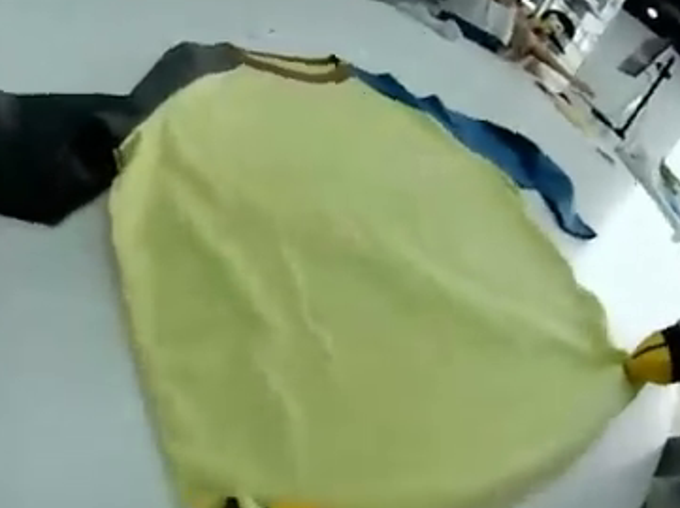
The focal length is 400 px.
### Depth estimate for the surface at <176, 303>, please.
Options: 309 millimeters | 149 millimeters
149 millimeters

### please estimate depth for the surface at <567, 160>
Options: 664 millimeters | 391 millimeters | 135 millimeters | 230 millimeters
664 millimeters

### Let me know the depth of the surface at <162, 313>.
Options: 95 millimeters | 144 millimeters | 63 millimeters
144 millimeters

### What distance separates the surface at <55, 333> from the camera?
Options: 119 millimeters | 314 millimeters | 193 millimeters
119 millimeters

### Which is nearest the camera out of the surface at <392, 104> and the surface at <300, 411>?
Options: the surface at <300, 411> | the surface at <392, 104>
the surface at <300, 411>

